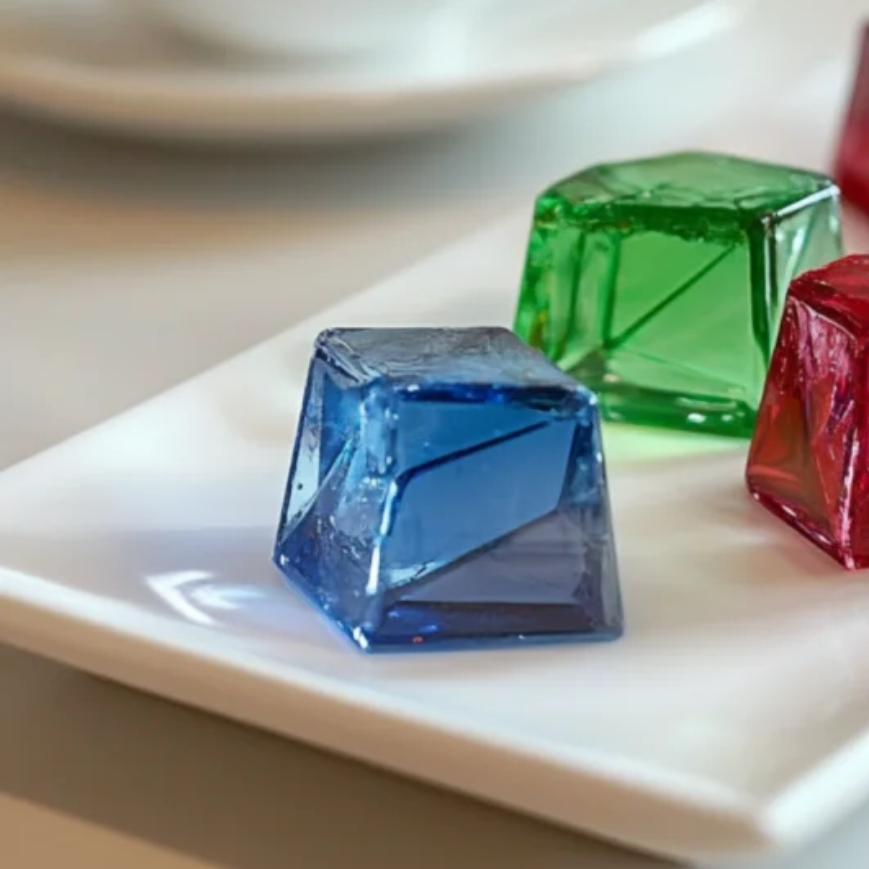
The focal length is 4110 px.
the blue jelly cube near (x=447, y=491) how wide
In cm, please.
2.9 cm

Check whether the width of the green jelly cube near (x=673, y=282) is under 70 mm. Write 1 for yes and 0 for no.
1

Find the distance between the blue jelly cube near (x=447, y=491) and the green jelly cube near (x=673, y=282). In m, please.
0.051 m

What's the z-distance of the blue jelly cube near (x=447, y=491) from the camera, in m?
0.362 m

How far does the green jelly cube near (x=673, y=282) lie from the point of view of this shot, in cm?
40.6 cm

